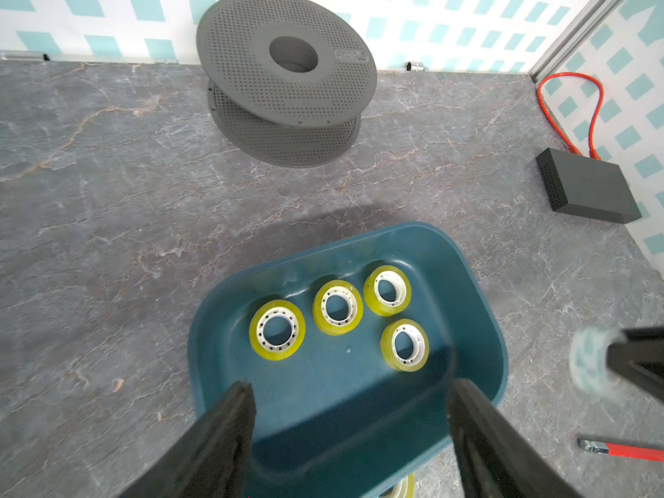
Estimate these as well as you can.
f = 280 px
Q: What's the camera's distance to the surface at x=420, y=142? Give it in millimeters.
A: It's roughly 403 millimeters from the lens.
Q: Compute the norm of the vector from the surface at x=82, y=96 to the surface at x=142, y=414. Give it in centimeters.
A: It comes to 31.0 centimeters.
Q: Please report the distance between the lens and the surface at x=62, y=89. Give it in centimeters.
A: About 30.8 centimeters from the camera.
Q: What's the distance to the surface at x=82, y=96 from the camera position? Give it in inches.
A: About 12.2 inches.
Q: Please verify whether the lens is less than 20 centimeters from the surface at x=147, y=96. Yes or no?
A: No.
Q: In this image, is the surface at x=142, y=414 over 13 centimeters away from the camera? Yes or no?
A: Yes.
